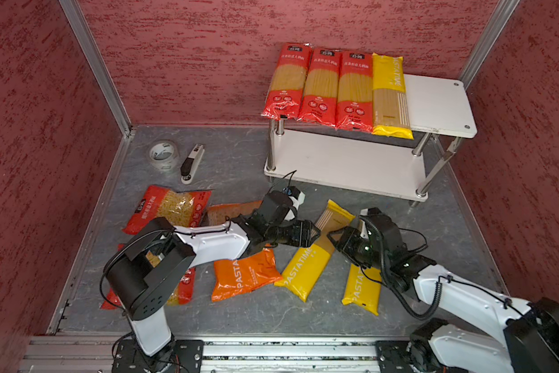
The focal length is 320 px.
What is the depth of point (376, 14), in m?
0.918
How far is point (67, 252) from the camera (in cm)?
92.7
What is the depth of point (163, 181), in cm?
108.1
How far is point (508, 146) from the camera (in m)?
0.904
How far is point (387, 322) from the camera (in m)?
0.811
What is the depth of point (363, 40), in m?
0.985
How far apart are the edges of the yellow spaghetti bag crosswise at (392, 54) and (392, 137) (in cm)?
27.8
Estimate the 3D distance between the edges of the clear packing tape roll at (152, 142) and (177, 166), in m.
0.129
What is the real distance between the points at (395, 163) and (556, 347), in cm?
66.7
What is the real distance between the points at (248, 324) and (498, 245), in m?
0.748
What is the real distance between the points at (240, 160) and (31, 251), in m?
0.634
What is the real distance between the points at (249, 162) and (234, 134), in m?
0.139
